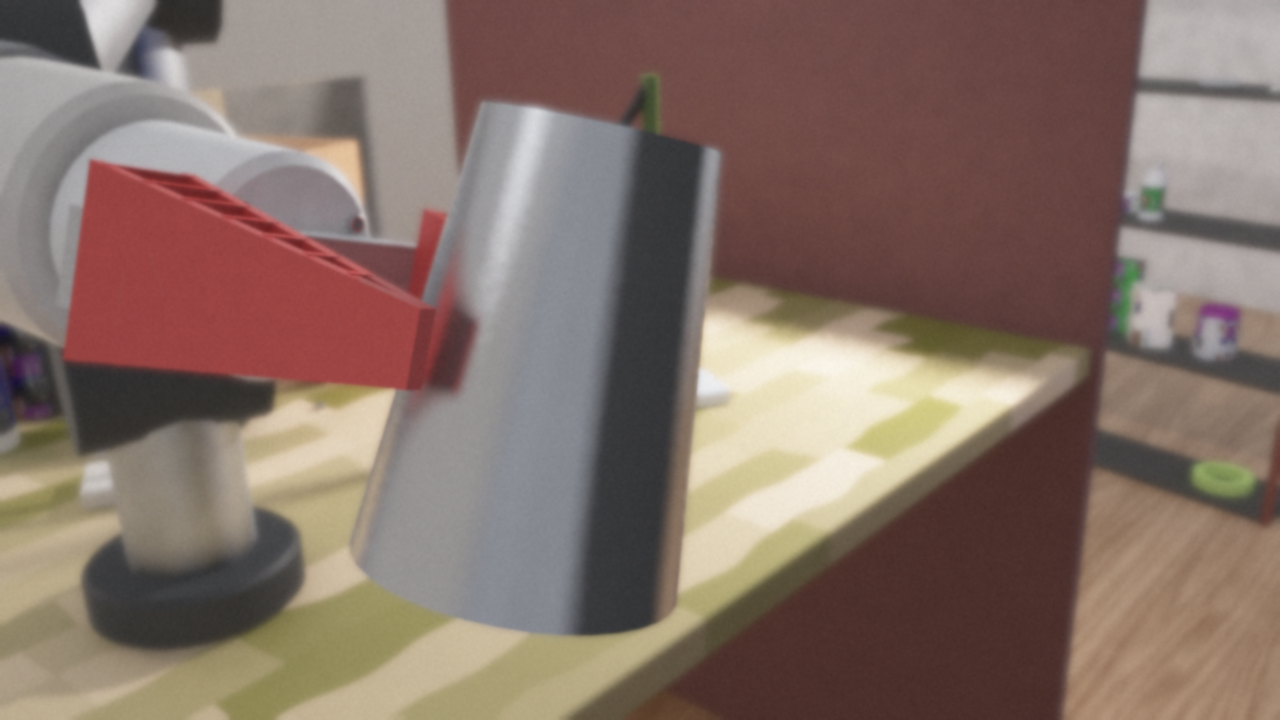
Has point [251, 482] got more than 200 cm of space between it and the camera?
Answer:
nope
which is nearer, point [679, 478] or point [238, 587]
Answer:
point [679, 478]
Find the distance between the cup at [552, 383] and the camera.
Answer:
It's 19.3 cm away.
